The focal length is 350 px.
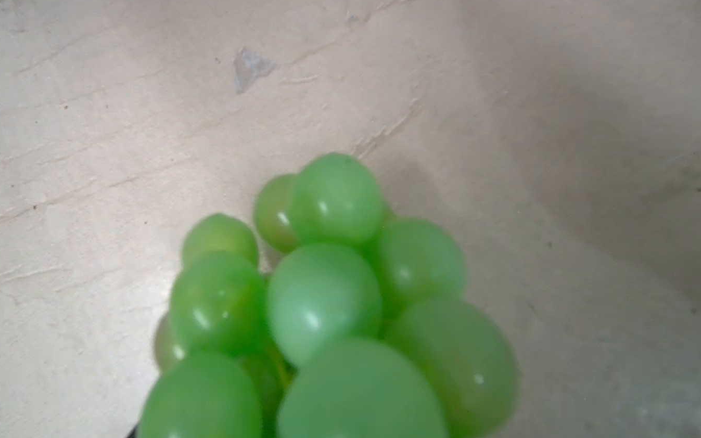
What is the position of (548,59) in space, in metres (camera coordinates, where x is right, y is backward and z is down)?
(0.062, -0.125, -0.049)

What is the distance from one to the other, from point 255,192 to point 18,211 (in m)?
0.096

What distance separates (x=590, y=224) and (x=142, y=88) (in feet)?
0.517

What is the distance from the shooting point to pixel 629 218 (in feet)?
0.376

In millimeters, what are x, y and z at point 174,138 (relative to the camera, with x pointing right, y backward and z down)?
(-66, -120, -28)

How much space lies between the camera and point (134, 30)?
0.130 metres

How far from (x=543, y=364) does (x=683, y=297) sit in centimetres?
3.9

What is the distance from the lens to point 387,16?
0.422ft

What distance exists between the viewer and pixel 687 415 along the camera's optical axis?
0.346 feet

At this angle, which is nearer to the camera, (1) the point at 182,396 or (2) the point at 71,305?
(1) the point at 182,396

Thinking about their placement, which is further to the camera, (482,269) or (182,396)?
(482,269)

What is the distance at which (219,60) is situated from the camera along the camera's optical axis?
0.126 m

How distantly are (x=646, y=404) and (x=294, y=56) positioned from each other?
0.138 metres

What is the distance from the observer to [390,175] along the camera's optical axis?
4.62 inches

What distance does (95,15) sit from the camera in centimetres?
13.2

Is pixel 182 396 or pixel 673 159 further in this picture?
pixel 673 159

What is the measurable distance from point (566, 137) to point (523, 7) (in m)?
0.046

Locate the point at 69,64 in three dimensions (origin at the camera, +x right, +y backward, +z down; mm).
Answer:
(-120, -128, -62)

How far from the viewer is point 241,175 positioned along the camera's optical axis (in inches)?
4.63

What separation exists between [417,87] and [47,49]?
0.158 meters

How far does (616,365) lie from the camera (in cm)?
10.7
